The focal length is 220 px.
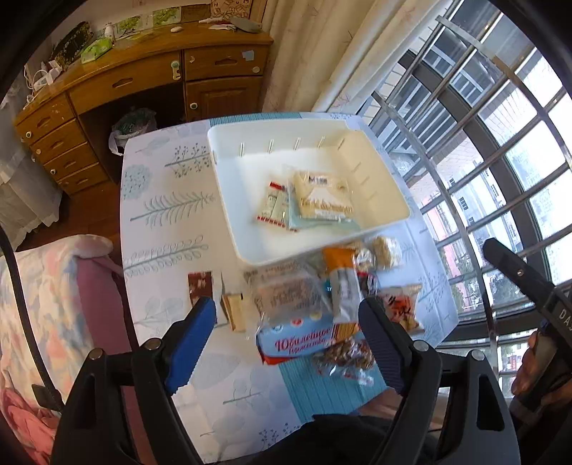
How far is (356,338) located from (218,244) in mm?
294

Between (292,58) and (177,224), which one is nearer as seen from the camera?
(177,224)

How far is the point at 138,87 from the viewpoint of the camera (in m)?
0.547

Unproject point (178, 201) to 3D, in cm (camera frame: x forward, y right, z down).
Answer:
(36.9, -19.6, -7.6)

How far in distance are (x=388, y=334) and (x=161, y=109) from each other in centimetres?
141.0

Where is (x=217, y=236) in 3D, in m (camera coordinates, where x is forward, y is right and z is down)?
(0.367, -0.115, -0.010)

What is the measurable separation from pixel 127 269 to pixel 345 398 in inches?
17.77

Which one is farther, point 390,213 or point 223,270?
point 390,213

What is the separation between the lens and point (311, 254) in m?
0.381

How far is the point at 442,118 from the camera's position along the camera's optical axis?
42.2 centimetres

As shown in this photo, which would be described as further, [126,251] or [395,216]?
[395,216]

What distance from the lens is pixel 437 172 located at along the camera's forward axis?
50.0 cm

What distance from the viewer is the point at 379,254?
390 mm

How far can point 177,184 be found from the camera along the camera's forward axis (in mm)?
380

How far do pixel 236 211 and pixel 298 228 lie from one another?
0.385 feet

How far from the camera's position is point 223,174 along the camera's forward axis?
1.327 feet

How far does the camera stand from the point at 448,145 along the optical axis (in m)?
0.438

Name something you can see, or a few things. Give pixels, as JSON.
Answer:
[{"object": "white bin", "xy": [229, 200]}]
